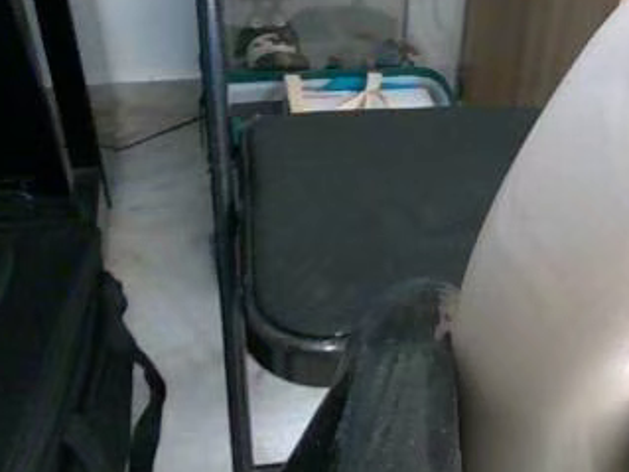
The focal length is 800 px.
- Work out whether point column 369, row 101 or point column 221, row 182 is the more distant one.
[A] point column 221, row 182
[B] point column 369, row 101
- [B] point column 369, row 101
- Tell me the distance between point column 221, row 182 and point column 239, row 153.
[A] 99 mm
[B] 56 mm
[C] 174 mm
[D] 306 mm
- [A] 99 mm
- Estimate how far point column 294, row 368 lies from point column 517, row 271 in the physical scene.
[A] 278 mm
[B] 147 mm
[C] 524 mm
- [C] 524 mm
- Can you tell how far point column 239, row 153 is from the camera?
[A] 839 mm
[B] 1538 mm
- [A] 839 mm
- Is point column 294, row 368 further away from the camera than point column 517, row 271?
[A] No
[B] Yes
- [B] Yes
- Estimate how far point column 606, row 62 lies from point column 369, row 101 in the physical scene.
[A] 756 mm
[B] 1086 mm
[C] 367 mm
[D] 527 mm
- [B] 1086 mm
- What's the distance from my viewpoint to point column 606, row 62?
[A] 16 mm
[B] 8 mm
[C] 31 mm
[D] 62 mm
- [D] 62 mm
